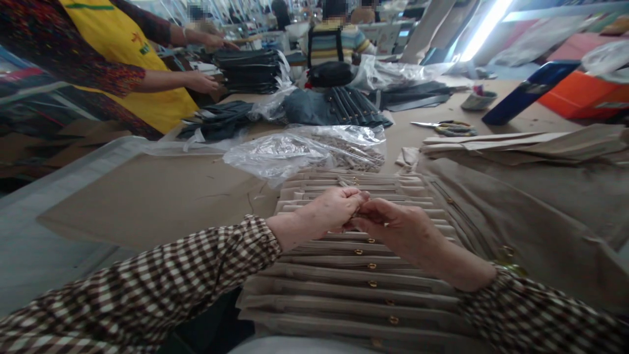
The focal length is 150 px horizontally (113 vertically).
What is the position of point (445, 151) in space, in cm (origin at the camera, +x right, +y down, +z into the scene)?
(32.1, -9.0, 38.3)

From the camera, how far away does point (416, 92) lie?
25.57 inches

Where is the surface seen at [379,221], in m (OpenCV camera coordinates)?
(0.095, 0.084, 0.232)

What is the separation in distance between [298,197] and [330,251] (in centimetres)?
15.0

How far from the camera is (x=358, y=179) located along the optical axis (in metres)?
0.361

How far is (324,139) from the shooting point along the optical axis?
1.503 ft

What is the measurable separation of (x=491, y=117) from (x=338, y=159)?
0.543m

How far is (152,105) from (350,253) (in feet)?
3.414

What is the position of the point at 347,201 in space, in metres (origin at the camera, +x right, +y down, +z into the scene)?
(0.042, 0.039, 0.204)

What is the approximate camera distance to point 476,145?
329 mm

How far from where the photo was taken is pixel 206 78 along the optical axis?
2.085 feet

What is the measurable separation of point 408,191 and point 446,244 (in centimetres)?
17.4

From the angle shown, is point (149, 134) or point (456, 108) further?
point (149, 134)

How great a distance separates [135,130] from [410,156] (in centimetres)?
115.0

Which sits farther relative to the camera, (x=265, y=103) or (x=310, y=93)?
(x=310, y=93)

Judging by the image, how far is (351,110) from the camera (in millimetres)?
536

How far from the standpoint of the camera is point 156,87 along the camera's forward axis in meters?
0.531

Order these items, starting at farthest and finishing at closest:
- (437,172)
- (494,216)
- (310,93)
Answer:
1. (310,93)
2. (437,172)
3. (494,216)

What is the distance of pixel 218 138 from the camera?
56.6 centimetres

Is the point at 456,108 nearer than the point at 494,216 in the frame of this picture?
No

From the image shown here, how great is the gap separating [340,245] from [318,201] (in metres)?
0.130

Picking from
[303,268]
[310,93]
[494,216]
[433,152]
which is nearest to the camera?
[303,268]

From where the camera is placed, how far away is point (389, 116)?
23.59 inches
